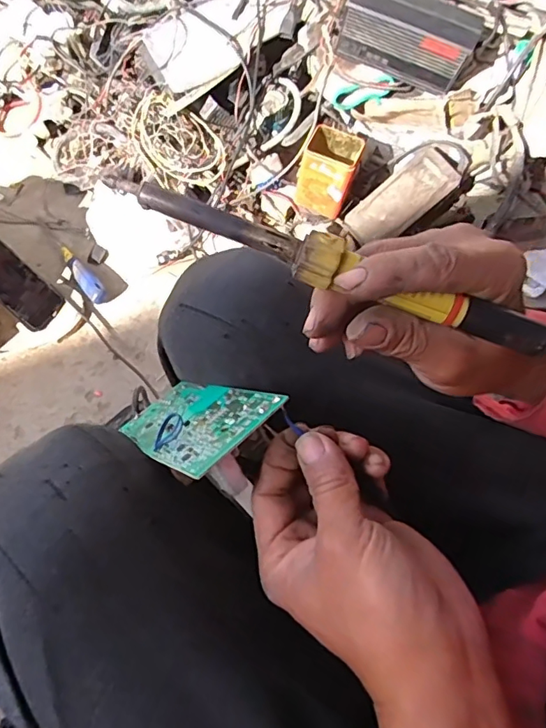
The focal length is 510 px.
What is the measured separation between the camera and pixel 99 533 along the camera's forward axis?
24.6 centimetres

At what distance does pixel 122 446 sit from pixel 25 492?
0.180 feet

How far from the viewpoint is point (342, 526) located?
250 mm

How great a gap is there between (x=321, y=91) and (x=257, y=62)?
0.523ft

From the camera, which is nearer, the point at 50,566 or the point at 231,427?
the point at 50,566

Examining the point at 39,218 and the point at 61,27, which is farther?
the point at 61,27

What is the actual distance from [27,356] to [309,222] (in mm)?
550

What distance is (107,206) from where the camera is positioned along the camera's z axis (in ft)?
2.889

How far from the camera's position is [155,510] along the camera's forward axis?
0.873 feet

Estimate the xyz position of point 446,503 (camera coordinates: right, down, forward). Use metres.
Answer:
(0.110, 0.088, 0.349)

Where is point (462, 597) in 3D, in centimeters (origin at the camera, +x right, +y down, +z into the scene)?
(8.7, 10.9, 25.9)

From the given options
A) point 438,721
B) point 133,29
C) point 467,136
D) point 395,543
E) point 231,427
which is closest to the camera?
point 438,721

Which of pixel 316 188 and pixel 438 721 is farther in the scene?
pixel 316 188

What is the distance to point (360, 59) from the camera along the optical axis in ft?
2.570

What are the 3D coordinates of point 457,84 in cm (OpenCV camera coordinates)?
(28.3, -43.9, 80.2)

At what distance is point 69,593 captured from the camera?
0.774 ft

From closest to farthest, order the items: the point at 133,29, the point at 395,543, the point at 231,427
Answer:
1. the point at 395,543
2. the point at 231,427
3. the point at 133,29

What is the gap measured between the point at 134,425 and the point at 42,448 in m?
0.079

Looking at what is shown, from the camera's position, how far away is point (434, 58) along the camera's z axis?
74.4cm

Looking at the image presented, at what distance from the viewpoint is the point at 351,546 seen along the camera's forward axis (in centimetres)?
24.3

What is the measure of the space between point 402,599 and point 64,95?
1151mm

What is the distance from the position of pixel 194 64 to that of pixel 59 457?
0.823 m

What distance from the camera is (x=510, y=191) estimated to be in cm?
84.8
